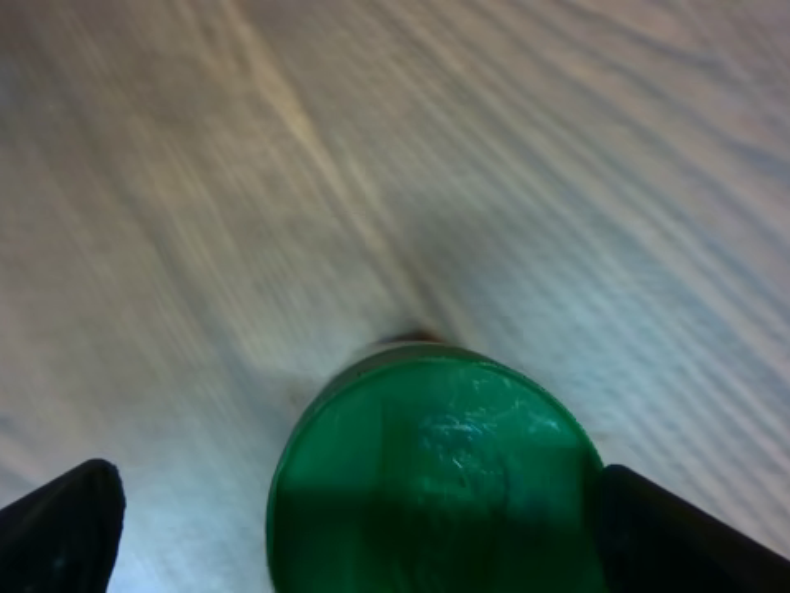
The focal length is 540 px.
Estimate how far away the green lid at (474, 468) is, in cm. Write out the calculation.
Real size: about 5.7 cm
Edge pixels: (278, 468), (599, 468)
Size in pixels = 599 - 278 = 321 px
Distance from the camera = focal length * real size / size in pixels = 540 * 5.7 / 321 = 9.6 cm
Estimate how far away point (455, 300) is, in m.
0.186
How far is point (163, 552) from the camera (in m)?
0.193
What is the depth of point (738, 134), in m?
0.178
